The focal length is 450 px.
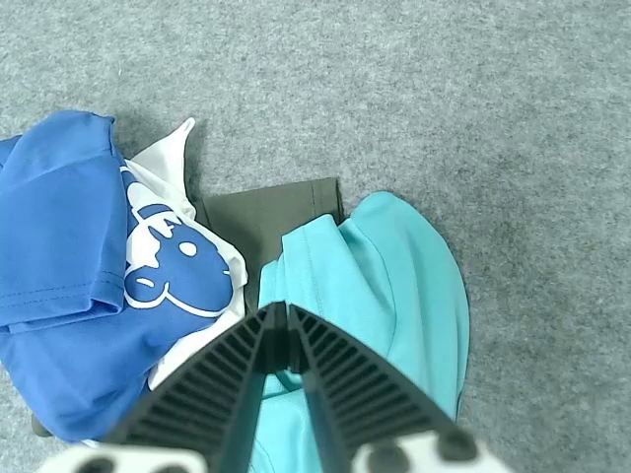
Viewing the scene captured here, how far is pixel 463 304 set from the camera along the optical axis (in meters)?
0.286

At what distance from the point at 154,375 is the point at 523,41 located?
0.325m

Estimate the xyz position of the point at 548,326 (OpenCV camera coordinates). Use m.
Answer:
(0.153, 0.060, 0.284)

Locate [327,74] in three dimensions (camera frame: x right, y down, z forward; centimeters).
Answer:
(1.6, -11.2, 32.0)

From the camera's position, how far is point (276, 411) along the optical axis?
0.834ft

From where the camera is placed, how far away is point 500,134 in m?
0.302

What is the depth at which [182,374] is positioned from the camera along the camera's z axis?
97mm

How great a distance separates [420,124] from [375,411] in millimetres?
255

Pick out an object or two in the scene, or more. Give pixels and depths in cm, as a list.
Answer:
- dark olive shirt [256,213]: 30.2 cm
- white shirt [169,163]: 29.9 cm
- teal shirt [384,297]: 26.6 cm

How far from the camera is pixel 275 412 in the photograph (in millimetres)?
254

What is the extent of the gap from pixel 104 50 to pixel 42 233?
0.169 meters

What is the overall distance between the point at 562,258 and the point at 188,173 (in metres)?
0.255

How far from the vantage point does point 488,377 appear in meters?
0.283

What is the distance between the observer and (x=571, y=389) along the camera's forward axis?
0.912ft

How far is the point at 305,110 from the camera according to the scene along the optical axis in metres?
0.317
